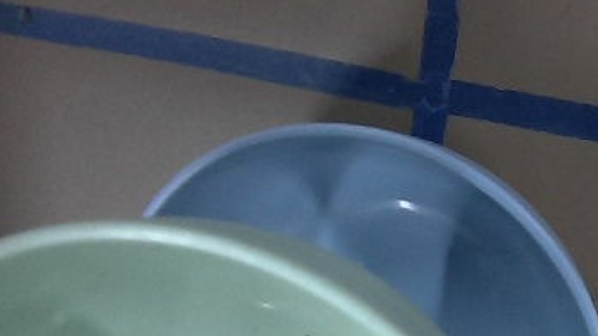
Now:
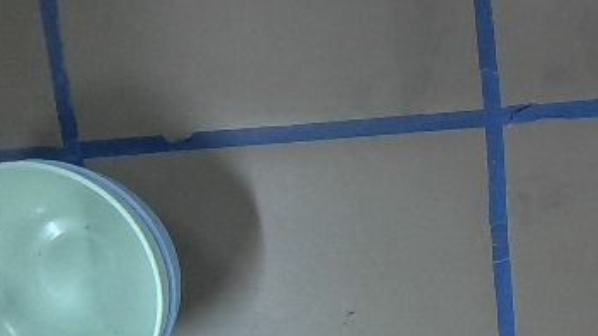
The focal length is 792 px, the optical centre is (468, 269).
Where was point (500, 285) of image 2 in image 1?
out of view
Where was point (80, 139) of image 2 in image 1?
[454, 76]
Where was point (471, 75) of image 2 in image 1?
out of view
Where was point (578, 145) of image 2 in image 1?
out of view
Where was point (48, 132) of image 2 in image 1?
[395, 42]
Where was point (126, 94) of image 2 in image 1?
[577, 4]
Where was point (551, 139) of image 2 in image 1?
out of view
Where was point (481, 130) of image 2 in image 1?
out of view
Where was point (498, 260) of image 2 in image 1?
out of view
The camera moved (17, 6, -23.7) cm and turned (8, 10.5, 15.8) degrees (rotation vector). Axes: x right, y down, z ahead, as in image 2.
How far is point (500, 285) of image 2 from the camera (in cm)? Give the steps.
Same point in image 1: out of view, so can't triangulate
Estimated depth ≈ 47.5 cm
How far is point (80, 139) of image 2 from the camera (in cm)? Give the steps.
Same point in image 1: (454, 76)
Lens distortion: small
Without the rotation = (454, 76) rotated by (-8, -10.5, -15.8) degrees = (273, 217)
Parallax in x = 273 - 80 = 193 px
Pixels from centre = 273 - 468 = -195 px
Depth = (focal length · move right - pixels from centre · move ahead) / parallax = (792 · 17 - (-195) · (-23.7)) / 193 = (13464 - 4621.5) / 193 = 8842.5 / 193 = 45.8 cm
